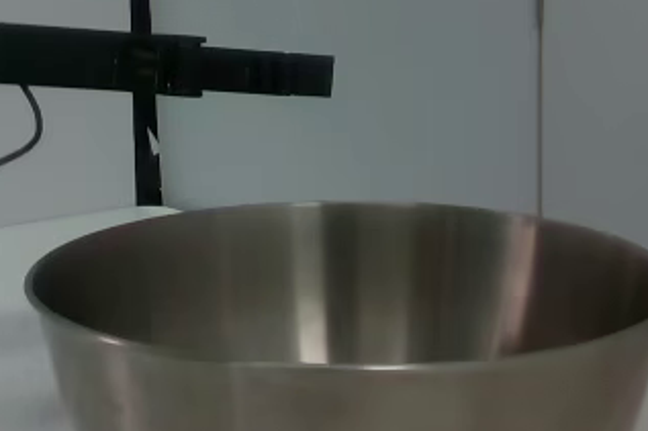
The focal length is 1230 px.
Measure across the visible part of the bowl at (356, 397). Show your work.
Real size ≈ 18.3 cm
Opposite edges: (64, 398), (642, 398)
Size in the image = 642 − 64 = 578 px
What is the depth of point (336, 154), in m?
0.799
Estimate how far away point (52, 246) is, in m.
0.888
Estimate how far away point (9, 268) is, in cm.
82.8
